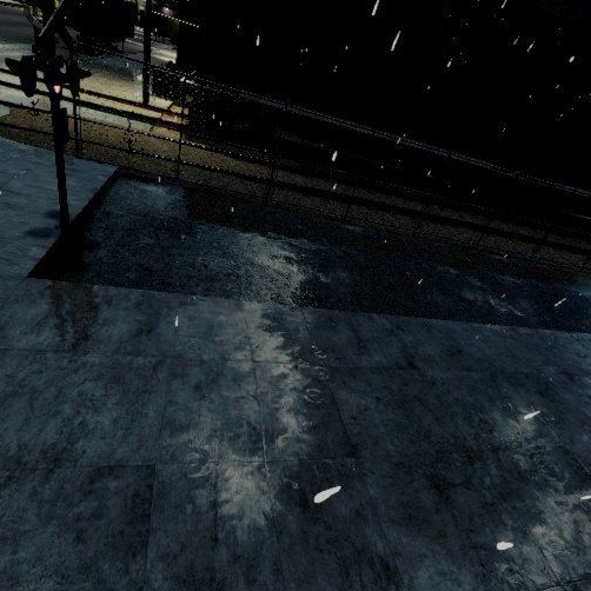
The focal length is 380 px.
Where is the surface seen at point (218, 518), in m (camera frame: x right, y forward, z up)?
(-0.56, 2.66, -1.63)

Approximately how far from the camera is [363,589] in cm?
246

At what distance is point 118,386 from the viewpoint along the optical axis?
3.46 m

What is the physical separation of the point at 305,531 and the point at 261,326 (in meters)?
2.54

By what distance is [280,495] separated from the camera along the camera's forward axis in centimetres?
292

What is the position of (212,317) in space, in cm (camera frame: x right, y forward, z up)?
(-102, 472, -29)

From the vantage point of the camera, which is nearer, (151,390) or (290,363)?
(151,390)

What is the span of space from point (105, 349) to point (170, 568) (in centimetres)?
221

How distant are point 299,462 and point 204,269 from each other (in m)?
4.06

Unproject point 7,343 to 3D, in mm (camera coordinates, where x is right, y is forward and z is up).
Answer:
(-2675, 3600, -461)

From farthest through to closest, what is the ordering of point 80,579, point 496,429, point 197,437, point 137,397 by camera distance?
point 496,429, point 137,397, point 197,437, point 80,579

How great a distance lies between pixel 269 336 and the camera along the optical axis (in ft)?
15.3

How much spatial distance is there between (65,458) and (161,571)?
3.67 feet

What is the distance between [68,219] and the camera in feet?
18.7

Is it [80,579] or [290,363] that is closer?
[80,579]

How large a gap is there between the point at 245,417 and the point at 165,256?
3.88 metres

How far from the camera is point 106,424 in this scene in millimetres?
3107

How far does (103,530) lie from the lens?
2.43 m

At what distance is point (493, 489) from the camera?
345 cm

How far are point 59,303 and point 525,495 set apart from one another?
525cm

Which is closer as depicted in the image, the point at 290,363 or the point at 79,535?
the point at 79,535

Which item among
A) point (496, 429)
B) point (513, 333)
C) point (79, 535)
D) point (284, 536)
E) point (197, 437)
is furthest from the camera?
point (513, 333)

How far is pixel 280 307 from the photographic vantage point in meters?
5.29
